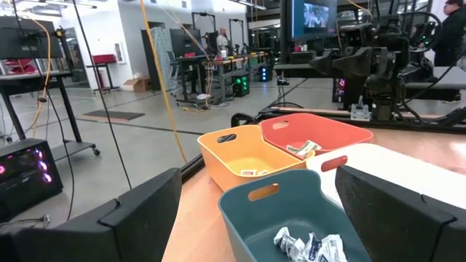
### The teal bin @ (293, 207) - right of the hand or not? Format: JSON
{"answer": true}

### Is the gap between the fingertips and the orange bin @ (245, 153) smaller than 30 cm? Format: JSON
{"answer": false}

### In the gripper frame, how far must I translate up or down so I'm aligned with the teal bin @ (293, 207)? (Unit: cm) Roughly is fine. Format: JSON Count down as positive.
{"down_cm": 16}

